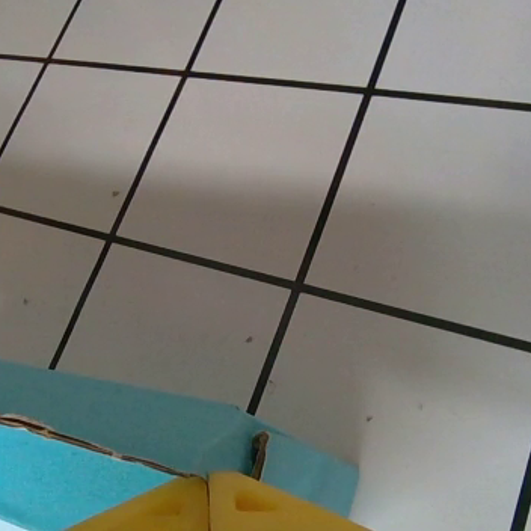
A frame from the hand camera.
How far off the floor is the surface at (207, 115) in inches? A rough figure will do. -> 0 in
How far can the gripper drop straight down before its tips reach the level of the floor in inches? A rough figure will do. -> 6 in
